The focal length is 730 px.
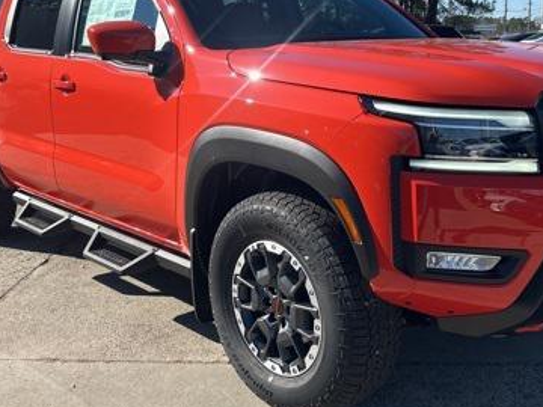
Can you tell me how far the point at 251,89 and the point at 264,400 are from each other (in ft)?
4.27

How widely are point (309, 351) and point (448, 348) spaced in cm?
108

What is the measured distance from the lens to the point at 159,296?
4.48 metres

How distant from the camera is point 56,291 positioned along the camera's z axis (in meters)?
4.55

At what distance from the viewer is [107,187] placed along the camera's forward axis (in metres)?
3.91

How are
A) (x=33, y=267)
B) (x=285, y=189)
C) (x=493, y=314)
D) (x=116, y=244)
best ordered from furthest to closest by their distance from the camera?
(x=33, y=267)
(x=116, y=244)
(x=285, y=189)
(x=493, y=314)

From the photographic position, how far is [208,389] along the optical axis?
3325mm

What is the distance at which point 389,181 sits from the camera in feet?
8.05

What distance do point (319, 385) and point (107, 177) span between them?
1.67 metres

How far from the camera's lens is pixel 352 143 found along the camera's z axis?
2538 mm

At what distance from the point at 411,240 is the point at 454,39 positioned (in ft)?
5.66

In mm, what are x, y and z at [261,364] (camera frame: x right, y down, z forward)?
(-41, 678, 3144)

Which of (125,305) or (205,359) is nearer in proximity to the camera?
(205,359)

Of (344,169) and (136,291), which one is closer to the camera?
(344,169)

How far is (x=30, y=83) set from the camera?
4459 mm

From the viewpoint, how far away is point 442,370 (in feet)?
11.4

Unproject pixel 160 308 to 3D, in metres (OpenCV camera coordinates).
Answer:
(-0.64, 0.60, 4.28)

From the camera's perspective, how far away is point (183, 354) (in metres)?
3.68

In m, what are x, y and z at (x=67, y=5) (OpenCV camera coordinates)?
(-1.20, -1.16, 4.26)

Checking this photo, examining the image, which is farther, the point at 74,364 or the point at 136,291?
the point at 136,291

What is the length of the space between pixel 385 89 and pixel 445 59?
40 cm

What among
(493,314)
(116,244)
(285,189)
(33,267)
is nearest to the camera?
(493,314)

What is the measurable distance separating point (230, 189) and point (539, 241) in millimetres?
1411
